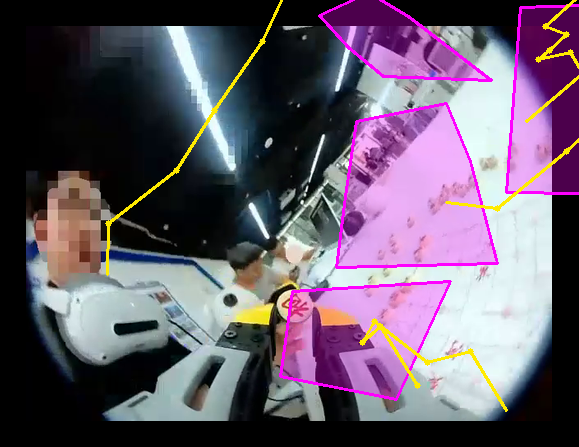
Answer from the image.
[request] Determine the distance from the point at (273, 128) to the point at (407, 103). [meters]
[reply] 3.25
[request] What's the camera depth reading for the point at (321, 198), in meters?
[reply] 0.79
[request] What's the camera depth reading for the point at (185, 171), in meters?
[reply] 2.06
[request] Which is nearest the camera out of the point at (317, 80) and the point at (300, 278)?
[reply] point at (300, 278)
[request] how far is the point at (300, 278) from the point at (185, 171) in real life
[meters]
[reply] 2.18
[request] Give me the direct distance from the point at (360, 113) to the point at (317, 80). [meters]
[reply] 2.17
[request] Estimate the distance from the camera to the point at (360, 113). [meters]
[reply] 4.14
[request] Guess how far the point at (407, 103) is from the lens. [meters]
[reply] 2.71
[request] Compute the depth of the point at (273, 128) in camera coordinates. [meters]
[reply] 2.92
